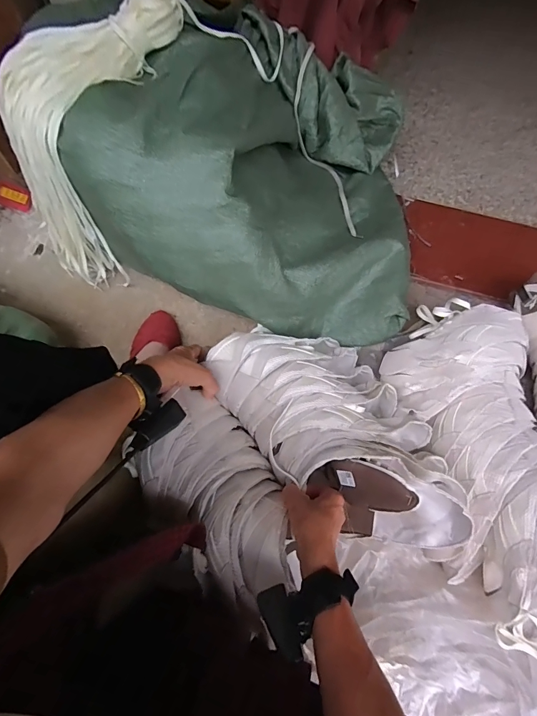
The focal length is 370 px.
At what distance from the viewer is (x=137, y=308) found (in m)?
0.777

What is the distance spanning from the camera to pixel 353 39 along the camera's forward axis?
2.490 feet

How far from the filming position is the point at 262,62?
0.717 m

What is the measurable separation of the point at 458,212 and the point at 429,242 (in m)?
0.122

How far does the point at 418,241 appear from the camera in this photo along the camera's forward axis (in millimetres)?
754

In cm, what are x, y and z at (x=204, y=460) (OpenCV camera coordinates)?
(-8.8, 14.7, 51.8)

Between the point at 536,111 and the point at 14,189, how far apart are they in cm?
126.8

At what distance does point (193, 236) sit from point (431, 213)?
544 mm

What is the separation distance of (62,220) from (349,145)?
546 millimetres

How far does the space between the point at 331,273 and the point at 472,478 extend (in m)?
0.377

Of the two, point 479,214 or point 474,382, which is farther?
point 479,214

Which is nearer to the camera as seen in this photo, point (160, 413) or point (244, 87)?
point (160, 413)

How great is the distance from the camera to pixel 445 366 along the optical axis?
54.8cm

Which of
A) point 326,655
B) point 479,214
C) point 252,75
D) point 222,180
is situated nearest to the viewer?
point 326,655

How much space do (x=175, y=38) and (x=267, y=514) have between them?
0.748m

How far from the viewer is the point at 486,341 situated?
1.762 ft

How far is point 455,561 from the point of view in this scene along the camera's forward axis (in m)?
0.507

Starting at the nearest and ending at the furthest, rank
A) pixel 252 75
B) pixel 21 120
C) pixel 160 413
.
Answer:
pixel 160 413 → pixel 21 120 → pixel 252 75

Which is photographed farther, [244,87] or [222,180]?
[244,87]

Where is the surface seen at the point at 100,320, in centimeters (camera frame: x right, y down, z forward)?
(-33.9, -7.2, 78.7)

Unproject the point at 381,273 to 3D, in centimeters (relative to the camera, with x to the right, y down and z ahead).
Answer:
(20.3, -14.7, 66.0)

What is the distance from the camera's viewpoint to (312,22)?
763mm

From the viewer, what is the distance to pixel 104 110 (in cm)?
51.6
